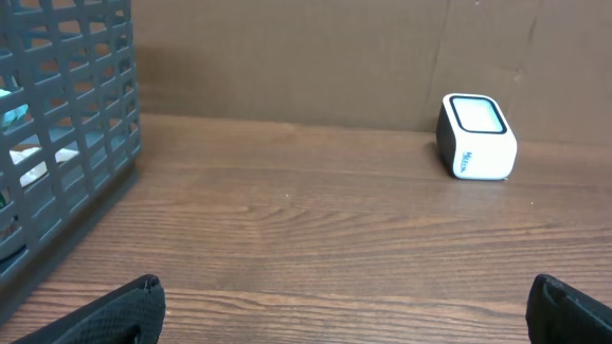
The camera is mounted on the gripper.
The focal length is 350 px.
Measuring x from the photo's centre, increasing to the right, is the basket located at (67, 49)'s horizontal error negative or positive? -> Negative.
Which side edge, right or left, could the white barcode scanner located at (477, 139) reach with the shorter sideways trip? -> Right.
